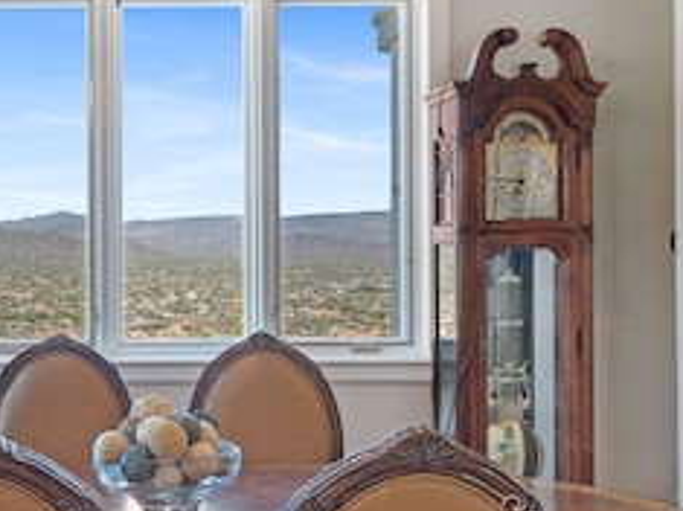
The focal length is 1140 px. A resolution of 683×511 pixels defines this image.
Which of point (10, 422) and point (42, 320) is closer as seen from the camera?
point (10, 422)

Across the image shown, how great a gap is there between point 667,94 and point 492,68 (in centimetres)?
80

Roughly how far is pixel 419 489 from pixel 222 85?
291 cm

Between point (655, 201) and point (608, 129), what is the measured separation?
12.1 inches

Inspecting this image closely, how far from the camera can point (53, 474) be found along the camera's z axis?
1.45 m

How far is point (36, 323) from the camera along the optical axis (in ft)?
13.5

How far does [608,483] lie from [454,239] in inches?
45.4

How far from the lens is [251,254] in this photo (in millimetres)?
4250

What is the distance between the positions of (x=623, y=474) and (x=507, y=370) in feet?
2.47

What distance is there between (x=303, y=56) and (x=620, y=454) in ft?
6.05

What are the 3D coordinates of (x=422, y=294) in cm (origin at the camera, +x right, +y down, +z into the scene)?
(28, 14, 431)

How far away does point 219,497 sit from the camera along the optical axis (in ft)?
8.13

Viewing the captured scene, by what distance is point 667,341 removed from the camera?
437cm

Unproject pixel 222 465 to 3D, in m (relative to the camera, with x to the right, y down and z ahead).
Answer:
(-0.22, 0.39, 2.11)

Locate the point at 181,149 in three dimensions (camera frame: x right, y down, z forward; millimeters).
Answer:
(-597, -395, 4210)

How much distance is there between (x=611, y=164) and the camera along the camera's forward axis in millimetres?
4348

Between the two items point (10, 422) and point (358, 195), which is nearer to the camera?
point (10, 422)

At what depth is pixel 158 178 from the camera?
4198 millimetres

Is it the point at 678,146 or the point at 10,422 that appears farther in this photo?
the point at 678,146

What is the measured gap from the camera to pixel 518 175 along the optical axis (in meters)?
3.92

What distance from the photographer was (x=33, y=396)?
9.51 feet
